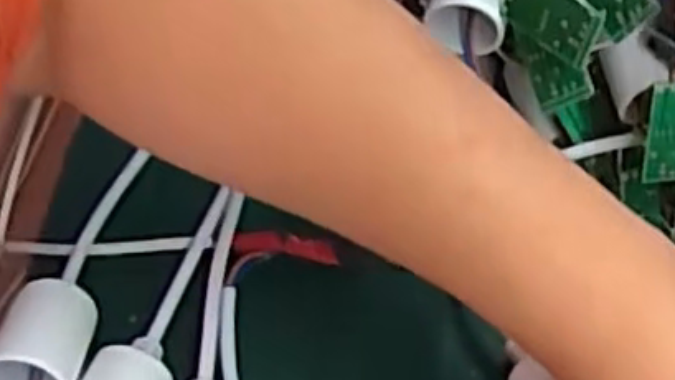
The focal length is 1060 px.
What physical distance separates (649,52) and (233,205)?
0.167m

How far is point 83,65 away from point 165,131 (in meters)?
0.032

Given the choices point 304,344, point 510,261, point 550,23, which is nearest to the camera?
point 510,261

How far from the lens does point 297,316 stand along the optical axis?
40.6 cm

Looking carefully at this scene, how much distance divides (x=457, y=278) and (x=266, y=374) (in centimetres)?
10.6

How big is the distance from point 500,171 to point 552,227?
0.022 m

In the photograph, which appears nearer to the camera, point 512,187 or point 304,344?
point 512,187

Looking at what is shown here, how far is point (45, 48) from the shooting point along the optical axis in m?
0.359

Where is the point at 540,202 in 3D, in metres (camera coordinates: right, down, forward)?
(0.057, 0.003, 0.296)

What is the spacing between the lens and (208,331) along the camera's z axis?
387 mm

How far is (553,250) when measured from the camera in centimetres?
29.1

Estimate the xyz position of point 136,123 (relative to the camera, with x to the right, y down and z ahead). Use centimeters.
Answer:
(-6.5, -2.1, 36.0)

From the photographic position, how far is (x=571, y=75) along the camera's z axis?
0.363 meters

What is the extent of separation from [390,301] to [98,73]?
13.7 cm

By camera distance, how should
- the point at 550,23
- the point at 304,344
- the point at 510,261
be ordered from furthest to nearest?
1. the point at 304,344
2. the point at 550,23
3. the point at 510,261

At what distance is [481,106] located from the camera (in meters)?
0.311

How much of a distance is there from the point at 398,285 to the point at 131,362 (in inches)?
4.07

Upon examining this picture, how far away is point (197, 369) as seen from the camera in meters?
0.374

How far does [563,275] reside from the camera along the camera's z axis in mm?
289

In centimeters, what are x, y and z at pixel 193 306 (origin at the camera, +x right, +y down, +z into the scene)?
(-5.2, 4.3, 39.9)

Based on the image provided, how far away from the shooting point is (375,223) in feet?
1.063

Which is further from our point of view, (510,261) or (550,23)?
(550,23)
